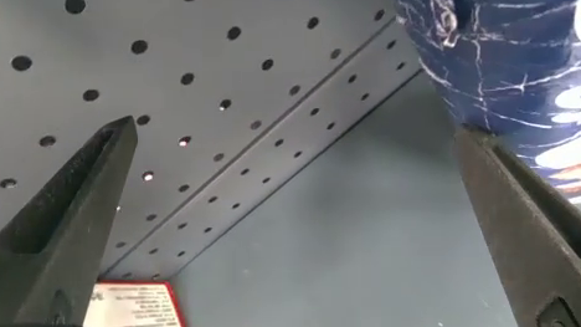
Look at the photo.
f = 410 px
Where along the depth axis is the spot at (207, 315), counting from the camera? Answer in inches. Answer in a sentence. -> From the viewpoint of this photo, the spot at (207, 315) is 9.8 in away.
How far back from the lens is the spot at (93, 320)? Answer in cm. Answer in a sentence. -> In camera coordinates, the spot at (93, 320) has a depth of 20.2 cm.
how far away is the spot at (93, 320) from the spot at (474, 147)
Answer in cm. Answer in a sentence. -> Between the spot at (474, 147) and the spot at (93, 320), the distance is 19.4 cm.
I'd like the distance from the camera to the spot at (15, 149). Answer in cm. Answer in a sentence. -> The range from the camera to the spot at (15, 149) is 13.8 cm.
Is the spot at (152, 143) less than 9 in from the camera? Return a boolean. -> true
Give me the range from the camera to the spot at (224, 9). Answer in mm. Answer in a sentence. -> Measured from the camera, the spot at (224, 9) is 140 mm away.
